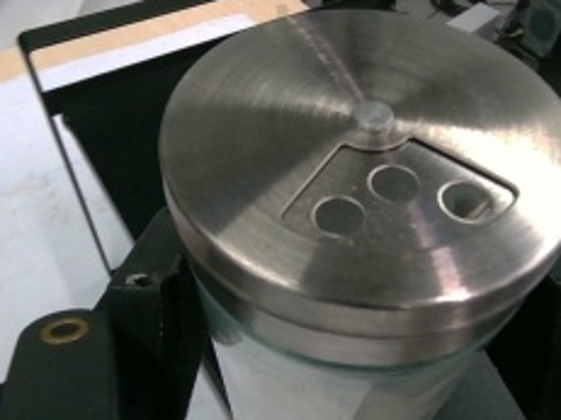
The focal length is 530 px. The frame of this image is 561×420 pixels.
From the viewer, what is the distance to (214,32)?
1.842 feet

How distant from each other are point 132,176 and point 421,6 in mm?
1973

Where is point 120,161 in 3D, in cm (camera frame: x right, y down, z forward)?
(-6.8, -2.1, 22.6)

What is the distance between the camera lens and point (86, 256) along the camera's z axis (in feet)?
1.214

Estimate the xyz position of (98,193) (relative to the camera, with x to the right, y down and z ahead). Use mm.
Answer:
(-139, -13, 406)

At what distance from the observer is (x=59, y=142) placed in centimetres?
25.7

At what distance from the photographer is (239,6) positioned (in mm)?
602

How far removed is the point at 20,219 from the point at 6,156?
72 mm

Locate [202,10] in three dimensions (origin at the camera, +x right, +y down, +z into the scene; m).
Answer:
(-0.087, -0.224, 0.592)

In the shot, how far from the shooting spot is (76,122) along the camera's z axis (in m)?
0.242

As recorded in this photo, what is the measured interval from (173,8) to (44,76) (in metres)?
0.305

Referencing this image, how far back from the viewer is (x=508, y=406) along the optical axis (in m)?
0.162

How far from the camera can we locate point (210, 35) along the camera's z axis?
22.01 inches

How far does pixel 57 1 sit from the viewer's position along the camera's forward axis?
5.068 ft

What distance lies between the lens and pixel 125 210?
21.0 cm
